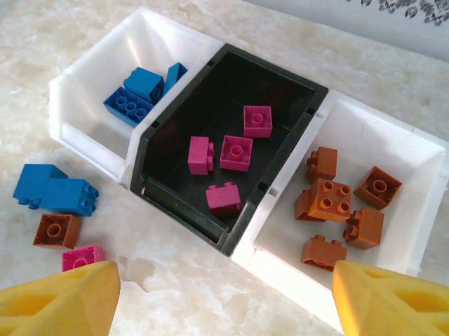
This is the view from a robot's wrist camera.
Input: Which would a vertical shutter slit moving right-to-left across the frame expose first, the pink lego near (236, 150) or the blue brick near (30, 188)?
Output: the pink lego
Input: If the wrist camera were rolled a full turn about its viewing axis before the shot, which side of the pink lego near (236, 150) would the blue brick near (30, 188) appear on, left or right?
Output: left
